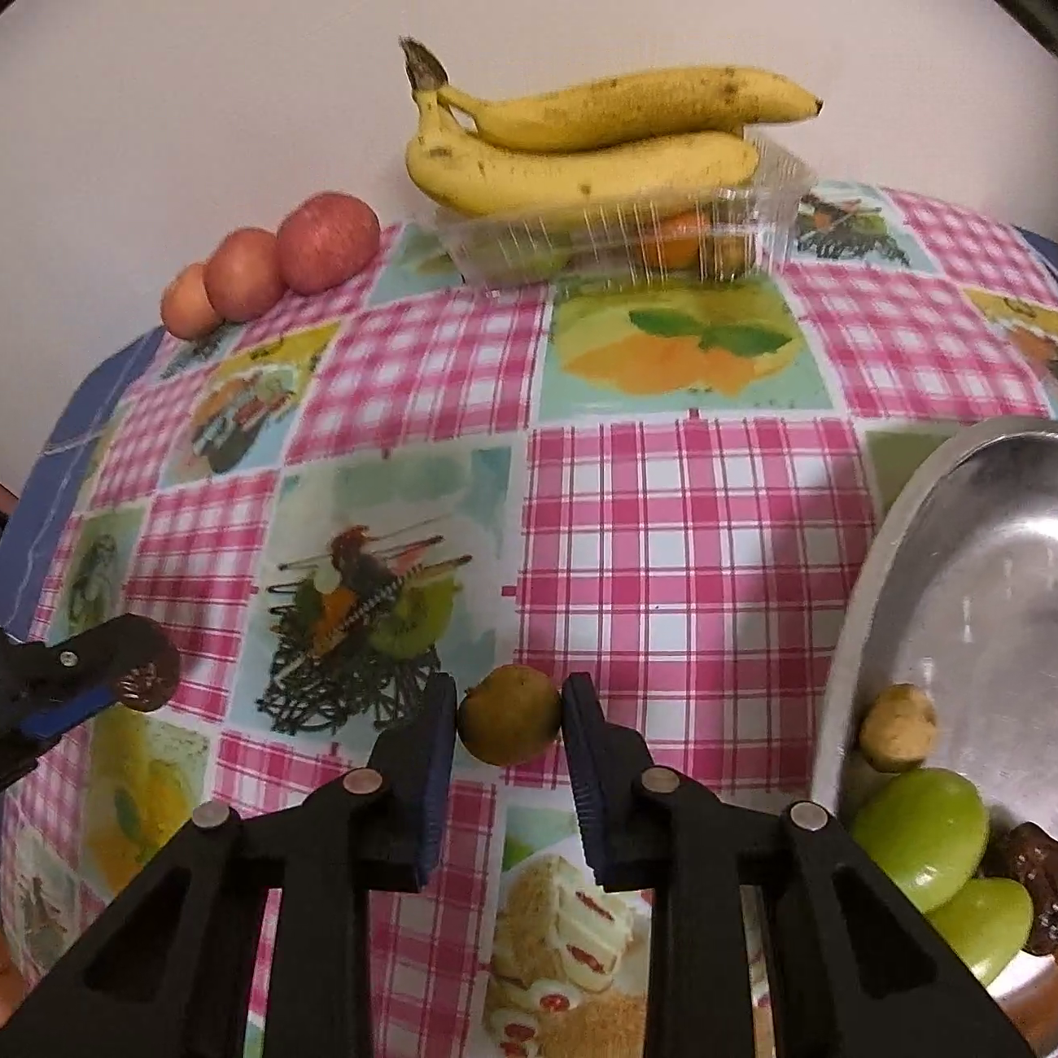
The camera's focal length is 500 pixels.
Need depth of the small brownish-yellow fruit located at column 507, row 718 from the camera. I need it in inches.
4.7in.
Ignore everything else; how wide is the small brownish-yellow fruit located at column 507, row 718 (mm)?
28mm.
